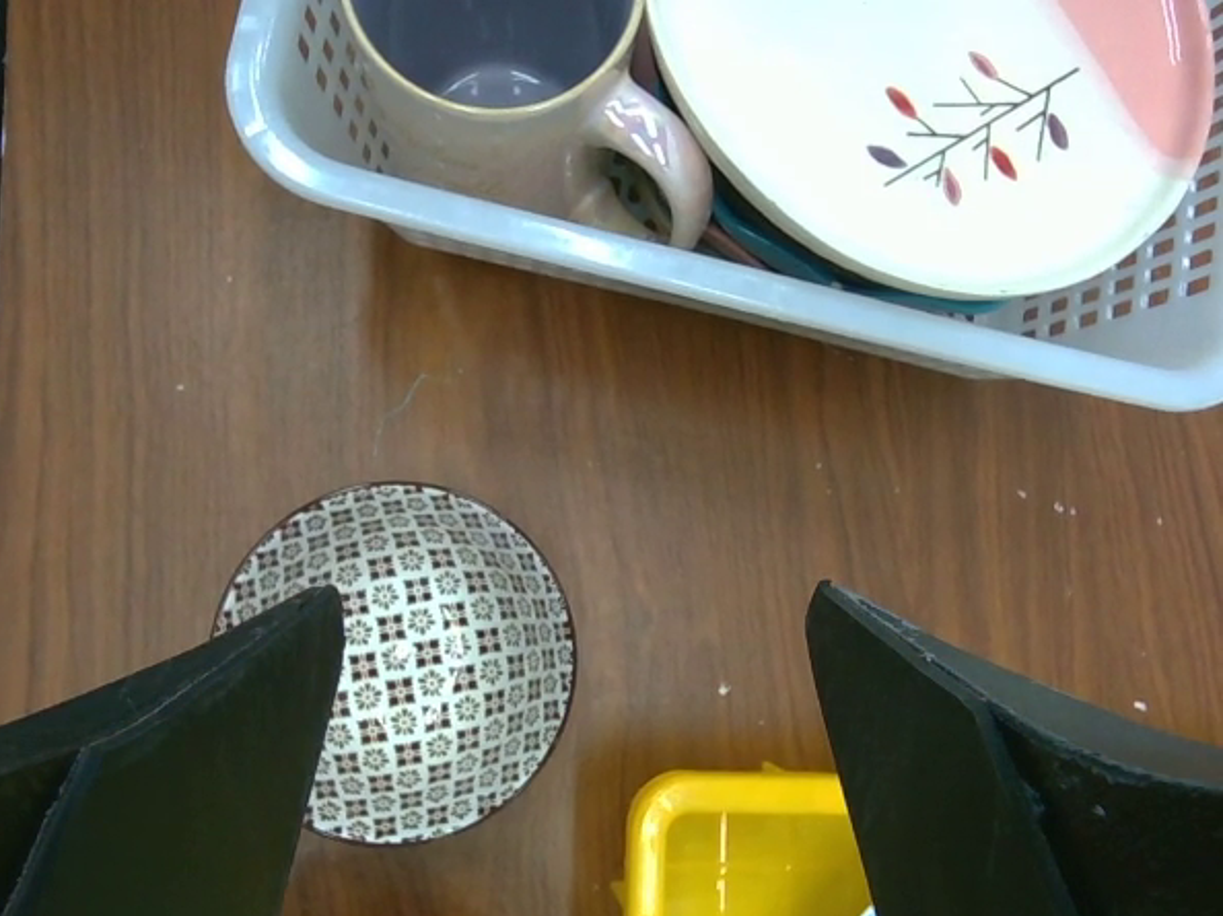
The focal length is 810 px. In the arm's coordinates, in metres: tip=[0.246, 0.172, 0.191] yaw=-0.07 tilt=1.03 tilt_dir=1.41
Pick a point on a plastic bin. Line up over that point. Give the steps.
Plastic bin: at (1133, 334)
Where the gripper would land: (518, 613)
Gap right in the image ≈ 0.227 m
Gap up in the image ≈ 0.104 m
Image right, in the arm's axes = (cos(yaw), sin(yaw)) = (cos(-0.07), sin(-0.07)) = (0.998, -0.070)
Image up, in the arm's axes = (-sin(yaw), cos(yaw)) = (0.070, 0.998)
Move = gap right × image right + gap up × image up = 0.227 × (0.998, -0.070) + 0.104 × (0.070, 0.998) = (0.234, 0.088) m
New position = tip + move = (0.246, 0.172) + (0.234, 0.088) = (0.480, 0.260) m
Length of the move = √(0.234² + 0.088²) = 0.250 m
Already lined up (within 0.02 m)? 0.250 ≥ 0.02, so no
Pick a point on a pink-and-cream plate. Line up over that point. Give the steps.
Pink-and-cream plate: at (956, 149)
Where the gripper would land: (518, 613)
Gap right in the image ≈ 0.135 m
Gap up in the image ≈ 0.149 m
Image right, in the arm's axes = (cos(yaw), sin(yaw)) = (cos(-0.07), sin(-0.07)) = (0.998, -0.070)
Image up, in the arm's axes = (-sin(yaw), cos(yaw)) = (0.070, 0.998)
Move = gap right × image right + gap up × image up = 0.135 × (0.998, -0.070) + 0.149 × (0.070, 0.998) = (0.145, 0.139) m
New position = tip + move = (0.246, 0.172) + (0.145, 0.139) = (0.391, 0.311) m
Length of the move = √(0.145² + 0.139²) = 0.201 m
Already lined up (within 0.02 m)? 0.201 ≥ 0.02, so no
